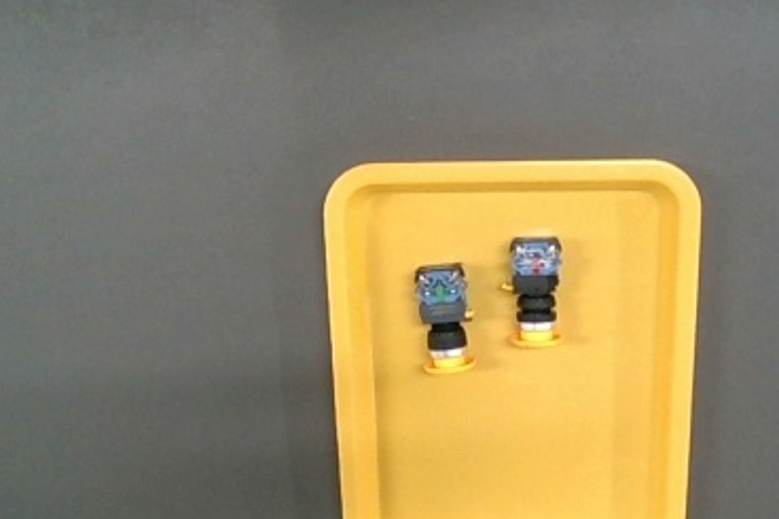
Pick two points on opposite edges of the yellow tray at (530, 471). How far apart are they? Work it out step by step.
True span ≈ 26.4 cm
Edge pixels: (335, 376), (691, 376)
Span in pixels = 691 − 335 = 356 px
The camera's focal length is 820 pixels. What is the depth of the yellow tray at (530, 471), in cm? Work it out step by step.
Distance = focal length × true span ÷ span in pixels = 820 × 26.4 ÷ 356 = 60.8 cm
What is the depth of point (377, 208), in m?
0.609
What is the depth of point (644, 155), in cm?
58.8
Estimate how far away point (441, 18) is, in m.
0.575
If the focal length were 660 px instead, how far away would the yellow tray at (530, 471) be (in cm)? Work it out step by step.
Distance = focal length × true span ÷ span in pixels = 660 × 26.4 ÷ 356 = 48.9 cm
